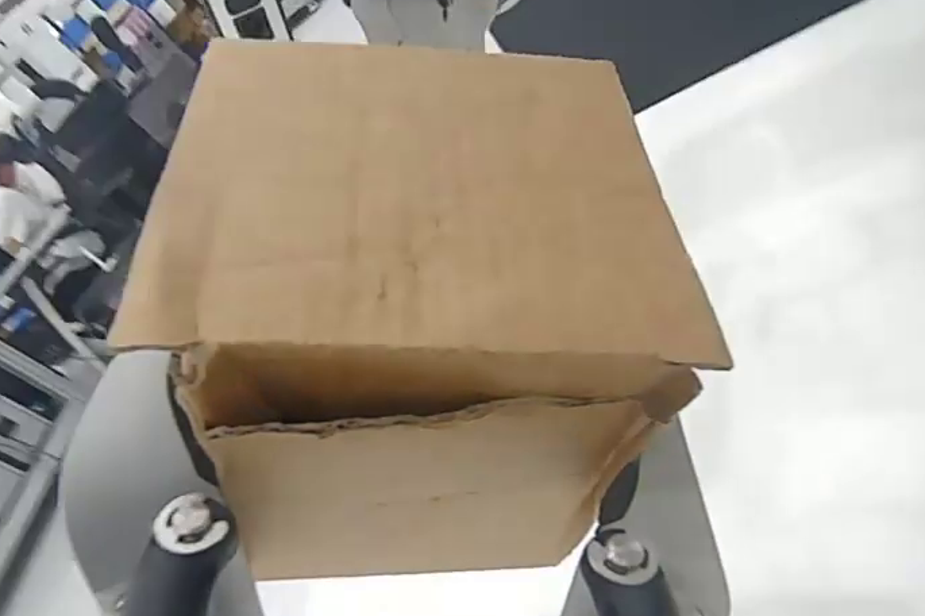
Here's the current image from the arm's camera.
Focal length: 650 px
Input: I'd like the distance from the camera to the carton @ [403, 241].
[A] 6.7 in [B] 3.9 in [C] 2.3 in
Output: [B]
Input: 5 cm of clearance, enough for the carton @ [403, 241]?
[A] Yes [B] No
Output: [B]
